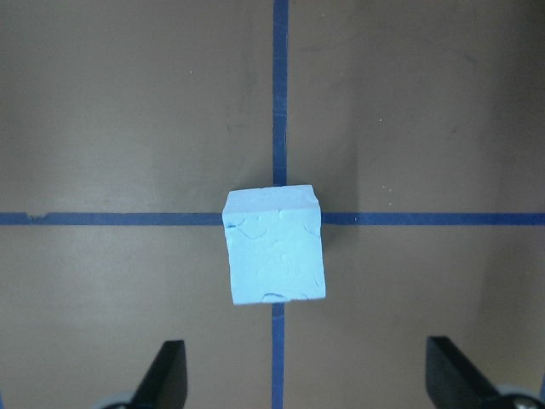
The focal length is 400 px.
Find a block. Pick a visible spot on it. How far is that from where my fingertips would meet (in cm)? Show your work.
Where the fingertips would meet: at (303, 347), depth ≈ 16.0 cm
Block: at (271, 223), depth ≈ 23.7 cm
Ahead = object depth - fingertip depth = 23.7 - 16.0 = 7.7 cm
Right of the fingertips ≈ -1.4 cm
Down from the fingertips ≈ -4.6 cm
Distance = √(ahead² + right² + down²) = √(7.7² + (-1.4)² + (-4.6)²) = 9.1 cm
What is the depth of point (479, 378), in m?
0.113
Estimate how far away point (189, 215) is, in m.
0.296
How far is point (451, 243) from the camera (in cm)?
30.4
